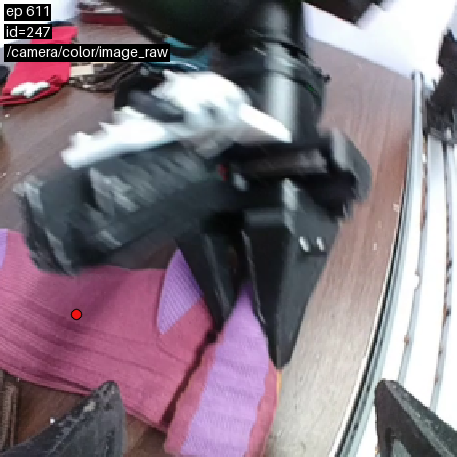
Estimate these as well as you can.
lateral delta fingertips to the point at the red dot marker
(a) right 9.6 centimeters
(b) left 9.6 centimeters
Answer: (b)
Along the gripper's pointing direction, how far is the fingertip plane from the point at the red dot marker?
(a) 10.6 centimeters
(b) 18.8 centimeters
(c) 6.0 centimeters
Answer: (c)
